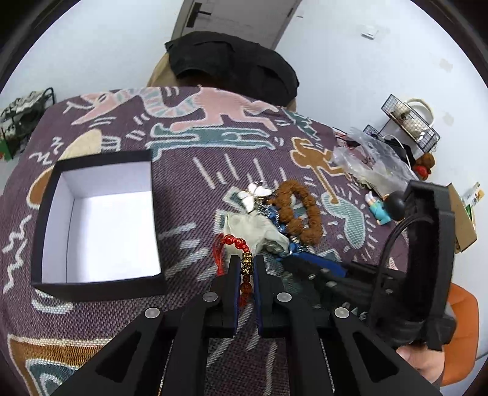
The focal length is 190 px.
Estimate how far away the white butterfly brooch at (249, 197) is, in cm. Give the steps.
Real size ≈ 3.4 cm
Edge pixels: (242, 204), (262, 186)
Size in pixels = √((262 − 242)² + (204 − 186)²) = 27 px
Depth = focal length × real size / size in pixels = 190 × 3.4 / 27 = 23.9 cm
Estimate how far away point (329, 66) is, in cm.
83.5
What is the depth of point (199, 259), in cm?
17.1
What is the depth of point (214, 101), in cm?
34.9
